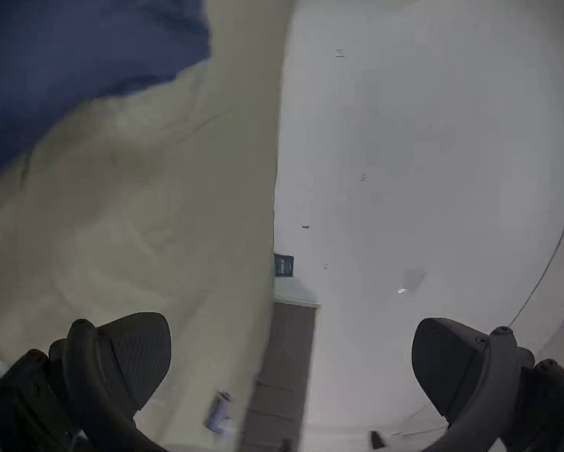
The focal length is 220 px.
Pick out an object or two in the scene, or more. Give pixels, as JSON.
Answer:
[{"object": "blue short-sleeved shirt", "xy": [66, 42]}]

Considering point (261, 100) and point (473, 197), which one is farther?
point (473, 197)

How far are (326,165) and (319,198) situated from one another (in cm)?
18.8

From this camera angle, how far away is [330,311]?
61.47 inches

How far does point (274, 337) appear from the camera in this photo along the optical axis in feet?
3.864

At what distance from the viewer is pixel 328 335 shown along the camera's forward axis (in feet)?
5.587

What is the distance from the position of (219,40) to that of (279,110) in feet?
2.276

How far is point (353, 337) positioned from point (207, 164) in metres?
1.845

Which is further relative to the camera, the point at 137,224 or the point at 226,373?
the point at 226,373

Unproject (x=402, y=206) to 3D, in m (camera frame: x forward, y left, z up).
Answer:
(1.098, -0.679, 0.104)

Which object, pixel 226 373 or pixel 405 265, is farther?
pixel 405 265

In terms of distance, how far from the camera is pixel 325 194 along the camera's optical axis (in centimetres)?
115.8

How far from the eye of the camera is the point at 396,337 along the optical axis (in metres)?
1.603

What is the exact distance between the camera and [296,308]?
1418 mm

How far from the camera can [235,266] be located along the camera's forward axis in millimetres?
655

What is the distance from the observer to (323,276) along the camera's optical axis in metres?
1.416

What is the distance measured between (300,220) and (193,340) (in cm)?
94.0

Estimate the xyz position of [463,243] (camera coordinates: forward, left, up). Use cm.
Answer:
(110.3, -120.6, -13.2)
